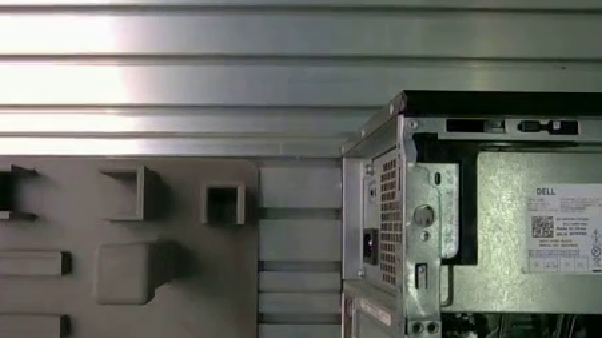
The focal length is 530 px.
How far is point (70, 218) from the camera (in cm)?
40.3
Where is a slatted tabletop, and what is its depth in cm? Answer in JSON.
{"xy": [154, 36], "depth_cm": 41.8}
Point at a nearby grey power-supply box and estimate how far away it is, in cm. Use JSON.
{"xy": [566, 291], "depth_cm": 24.6}
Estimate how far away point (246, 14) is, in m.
0.417
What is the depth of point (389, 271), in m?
0.299
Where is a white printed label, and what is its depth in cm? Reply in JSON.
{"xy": [599, 229], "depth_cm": 24.7}
